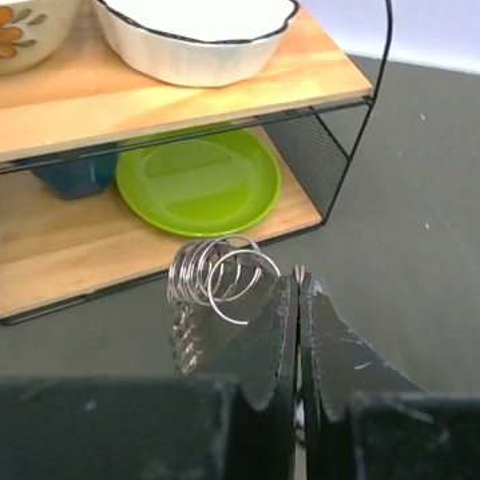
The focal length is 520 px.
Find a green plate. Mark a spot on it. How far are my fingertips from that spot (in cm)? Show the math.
Where the fingertips would meet: at (300, 288), depth ~ 14.9 cm
Green plate: at (207, 186), depth ~ 48.7 cm
Forward = object depth - fingertip depth = 48.7 - 14.9 = 33.8 cm
Right of the fingertips ~ -8.4 cm
Down from the fingertips ~ -5.2 cm
Distance = sqrt(forward**2 + right**2 + down**2) = sqrt(33.8**2 + (-8.4)**2 + (-5.2)**2) = 35.2 cm
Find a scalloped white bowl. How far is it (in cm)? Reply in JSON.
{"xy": [193, 14], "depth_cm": 34.0}
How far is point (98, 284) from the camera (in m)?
0.415
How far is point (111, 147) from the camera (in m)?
0.317
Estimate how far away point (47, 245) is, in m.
0.424
